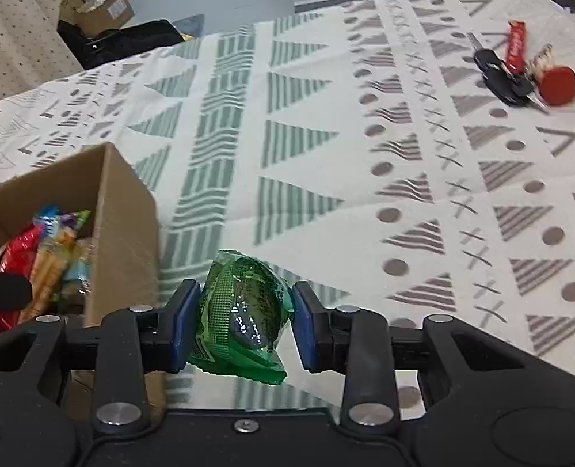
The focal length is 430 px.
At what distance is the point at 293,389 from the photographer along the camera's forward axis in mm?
258

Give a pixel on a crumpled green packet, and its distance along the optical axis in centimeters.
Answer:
(243,308), 12.9 centimeters

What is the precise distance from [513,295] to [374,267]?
0.101 metres

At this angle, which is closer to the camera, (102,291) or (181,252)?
(102,291)

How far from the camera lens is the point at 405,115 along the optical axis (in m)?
0.383

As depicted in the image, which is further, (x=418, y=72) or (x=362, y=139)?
(x=418, y=72)

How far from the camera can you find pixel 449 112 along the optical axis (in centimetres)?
37.2

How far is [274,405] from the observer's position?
0.254 meters

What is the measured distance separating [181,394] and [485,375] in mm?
240

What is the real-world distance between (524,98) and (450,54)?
4.22 inches

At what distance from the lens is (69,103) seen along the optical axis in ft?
1.942

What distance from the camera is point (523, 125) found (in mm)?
338

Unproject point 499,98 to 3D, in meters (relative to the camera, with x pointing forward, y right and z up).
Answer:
(0.363, 0.208, 0.123)

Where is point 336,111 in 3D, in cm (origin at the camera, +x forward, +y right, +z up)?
(40.9, 5.0, 11.8)

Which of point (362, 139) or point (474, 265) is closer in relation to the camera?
point (474, 265)

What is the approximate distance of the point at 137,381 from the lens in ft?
0.217

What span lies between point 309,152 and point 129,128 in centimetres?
24.9

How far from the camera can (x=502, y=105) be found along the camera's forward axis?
35.9 cm
